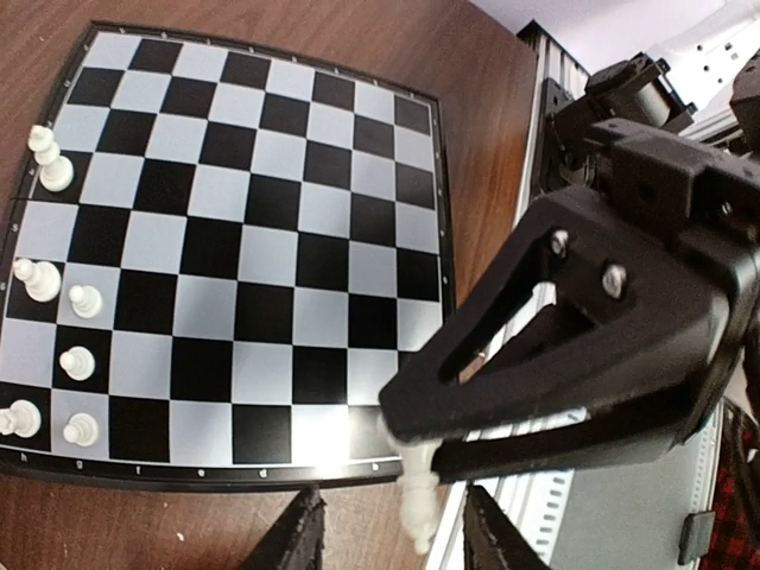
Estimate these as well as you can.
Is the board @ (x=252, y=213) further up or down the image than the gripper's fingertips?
up
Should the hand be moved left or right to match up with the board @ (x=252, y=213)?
left
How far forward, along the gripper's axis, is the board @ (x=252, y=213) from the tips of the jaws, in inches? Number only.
5.7
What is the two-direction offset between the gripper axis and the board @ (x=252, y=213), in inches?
left by 3.1, up by 1.7
